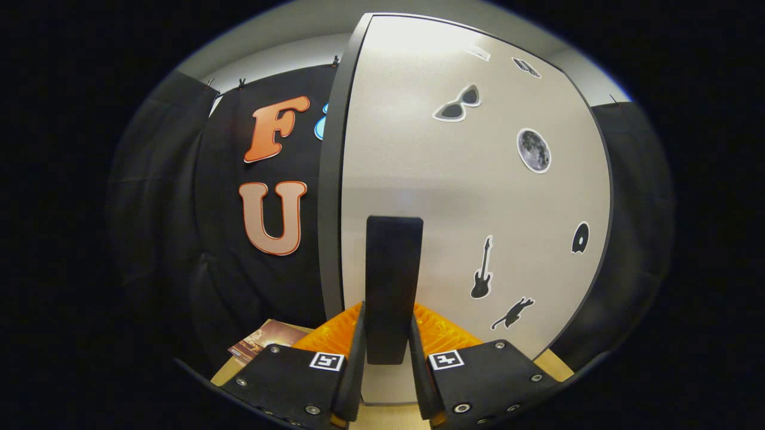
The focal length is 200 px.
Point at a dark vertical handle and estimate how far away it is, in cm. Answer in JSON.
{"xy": [394, 232], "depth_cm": 9.9}
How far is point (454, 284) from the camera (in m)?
0.137
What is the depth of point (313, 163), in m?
0.540
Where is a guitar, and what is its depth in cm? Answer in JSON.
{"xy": [479, 291], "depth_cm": 13.7}
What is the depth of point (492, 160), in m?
0.121
